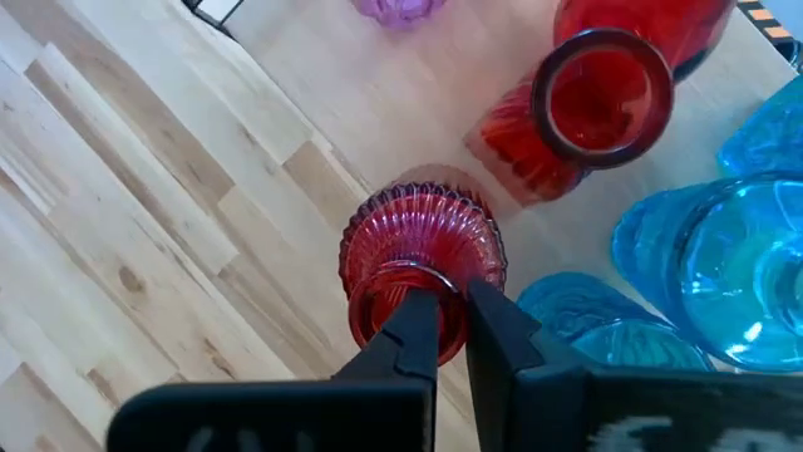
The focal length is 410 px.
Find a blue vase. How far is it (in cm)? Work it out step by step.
Pixel: (709, 237)
Opposite edges: (707, 183), (707, 352)
Size in the image = 352 - 183 = 169 px
Real size ≈ 6.4 cm
Depth = focal length · real size / size in the image = 410 · 6.4 / 169 = 15.5 cm
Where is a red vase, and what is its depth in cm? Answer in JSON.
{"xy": [422, 244], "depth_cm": 11.4}
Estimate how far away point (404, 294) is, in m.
0.100
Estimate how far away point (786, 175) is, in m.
0.137
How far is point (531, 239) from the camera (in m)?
0.222
